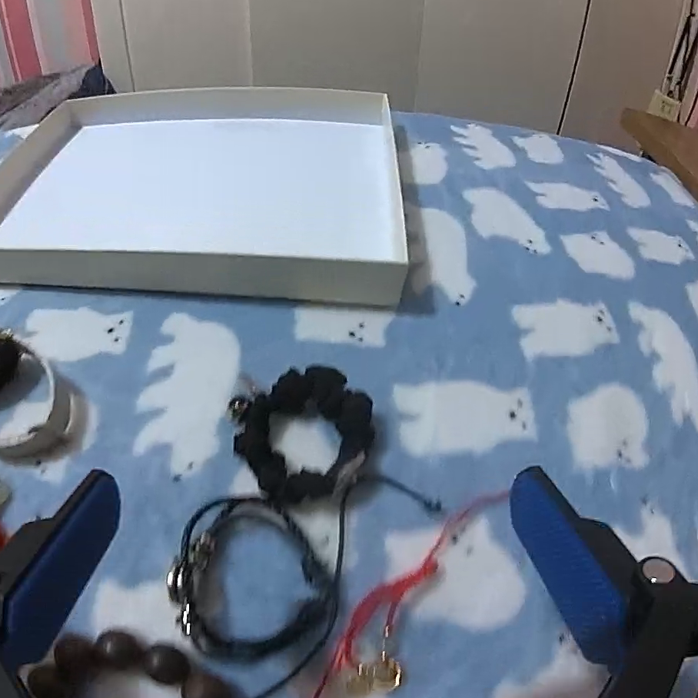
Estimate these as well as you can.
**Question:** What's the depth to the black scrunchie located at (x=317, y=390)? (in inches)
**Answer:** 8.5 in

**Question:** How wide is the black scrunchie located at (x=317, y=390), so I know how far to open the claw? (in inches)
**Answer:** 2.4 in

